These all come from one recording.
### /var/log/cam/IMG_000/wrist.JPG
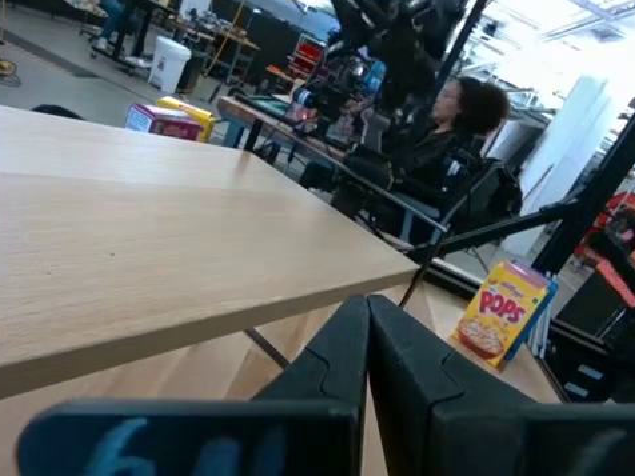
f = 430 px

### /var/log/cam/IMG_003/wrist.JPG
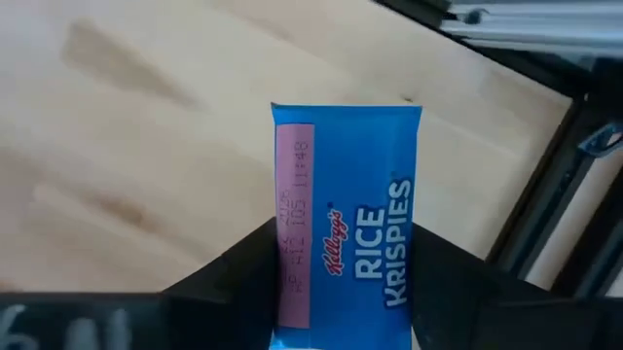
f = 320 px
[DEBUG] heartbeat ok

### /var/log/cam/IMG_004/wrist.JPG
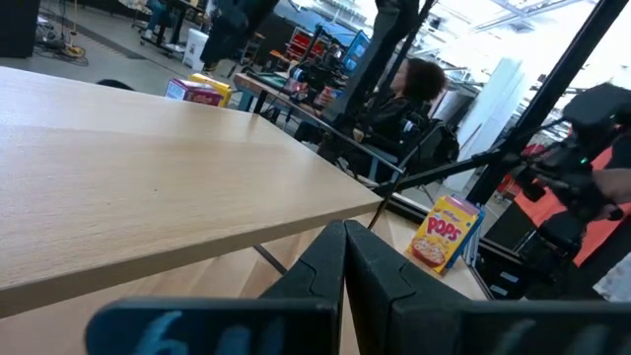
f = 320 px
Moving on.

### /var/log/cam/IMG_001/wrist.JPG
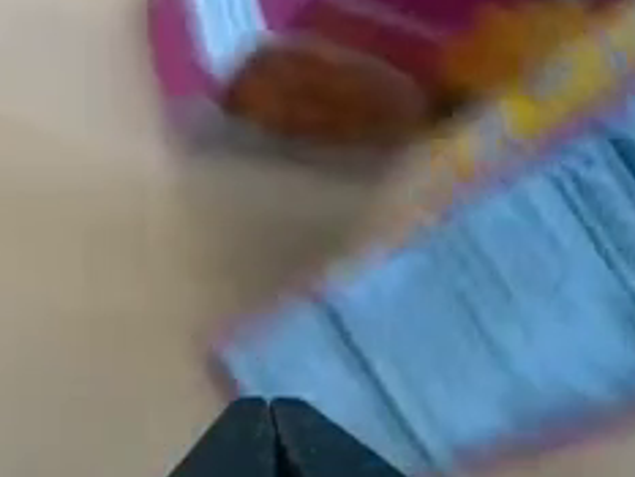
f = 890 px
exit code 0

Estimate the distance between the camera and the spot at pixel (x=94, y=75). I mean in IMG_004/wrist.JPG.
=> The camera sees the spot at pixel (x=94, y=75) at a depth of 3.222 m.
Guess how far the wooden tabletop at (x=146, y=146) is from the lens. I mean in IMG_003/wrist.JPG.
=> Looking through the camera, the wooden tabletop at (x=146, y=146) is about 0.241 m away.
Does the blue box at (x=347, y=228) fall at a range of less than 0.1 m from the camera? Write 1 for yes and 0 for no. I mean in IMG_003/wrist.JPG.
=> 1
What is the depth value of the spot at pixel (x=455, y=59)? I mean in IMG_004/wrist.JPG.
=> The image puts the spot at pixel (x=455, y=59) at a depth of 5.021 m.
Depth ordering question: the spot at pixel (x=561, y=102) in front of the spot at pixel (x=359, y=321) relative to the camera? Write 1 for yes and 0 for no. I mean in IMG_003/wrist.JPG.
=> 0
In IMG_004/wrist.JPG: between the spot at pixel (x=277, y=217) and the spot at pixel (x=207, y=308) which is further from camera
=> Between the spot at pixel (x=277, y=217) and the spot at pixel (x=207, y=308), the greater distance from the camera belongs to the spot at pixel (x=277, y=217).
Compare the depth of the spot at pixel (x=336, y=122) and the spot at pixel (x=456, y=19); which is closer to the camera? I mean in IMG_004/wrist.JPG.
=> Comparing how far the spot at pixel (x=336, y=122) and the spot at pixel (x=456, y=19) are from the camera, the nearer is the spot at pixel (x=336, y=122).
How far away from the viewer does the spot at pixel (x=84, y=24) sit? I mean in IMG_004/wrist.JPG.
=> The spot at pixel (x=84, y=24) lies at roughly 4.748 m from the camera.
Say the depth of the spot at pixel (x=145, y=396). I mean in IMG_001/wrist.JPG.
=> Relative to the camera, the spot at pixel (x=145, y=396) sits at a depth of 0.171 m.
